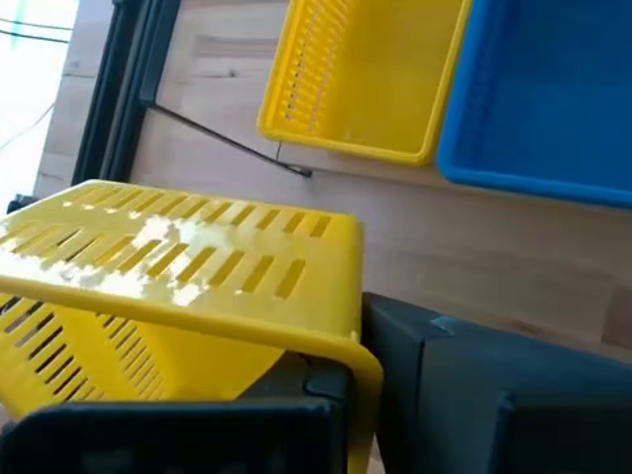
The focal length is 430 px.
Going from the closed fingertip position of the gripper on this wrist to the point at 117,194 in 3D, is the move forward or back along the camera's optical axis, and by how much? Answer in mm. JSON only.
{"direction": "forward", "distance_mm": 27}

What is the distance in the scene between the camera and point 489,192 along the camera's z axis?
1.004ft

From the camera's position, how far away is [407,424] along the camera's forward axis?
0.060 metres

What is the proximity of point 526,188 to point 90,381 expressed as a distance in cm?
20.7

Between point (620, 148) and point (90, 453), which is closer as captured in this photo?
point (90, 453)

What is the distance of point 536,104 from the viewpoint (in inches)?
11.39

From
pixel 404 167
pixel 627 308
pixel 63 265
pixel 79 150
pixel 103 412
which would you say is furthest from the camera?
pixel 79 150

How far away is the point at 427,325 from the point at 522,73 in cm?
28.0

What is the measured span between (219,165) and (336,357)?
0.372 m

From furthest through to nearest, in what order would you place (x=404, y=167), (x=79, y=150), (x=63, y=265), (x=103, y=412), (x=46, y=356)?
(x=79, y=150), (x=404, y=167), (x=46, y=356), (x=63, y=265), (x=103, y=412)

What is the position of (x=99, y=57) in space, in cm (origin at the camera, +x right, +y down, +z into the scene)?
(-26.7, -22.2, 51.9)

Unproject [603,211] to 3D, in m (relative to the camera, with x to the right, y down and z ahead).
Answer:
(0.186, -0.017, 0.275)

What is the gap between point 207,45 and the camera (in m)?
0.442

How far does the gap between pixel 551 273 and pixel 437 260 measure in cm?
7.4

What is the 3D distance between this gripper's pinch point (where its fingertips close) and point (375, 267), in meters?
0.231

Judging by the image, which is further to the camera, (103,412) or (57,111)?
(57,111)

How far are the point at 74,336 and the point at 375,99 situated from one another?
0.279 meters

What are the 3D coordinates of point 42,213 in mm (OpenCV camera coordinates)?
(-78, -7, 121)

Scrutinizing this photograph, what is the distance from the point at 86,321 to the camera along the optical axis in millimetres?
155

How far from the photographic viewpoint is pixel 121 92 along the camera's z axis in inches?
19.10

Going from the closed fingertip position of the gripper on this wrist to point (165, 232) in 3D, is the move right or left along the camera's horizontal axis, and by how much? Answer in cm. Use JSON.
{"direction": "left", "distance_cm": 5.0}

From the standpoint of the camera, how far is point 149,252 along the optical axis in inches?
4.09

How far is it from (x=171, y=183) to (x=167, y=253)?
370 millimetres

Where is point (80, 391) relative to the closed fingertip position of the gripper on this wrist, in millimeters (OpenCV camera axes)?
(-96, 38, 45)

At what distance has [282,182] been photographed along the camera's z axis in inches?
15.15

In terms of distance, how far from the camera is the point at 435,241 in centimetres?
31.9
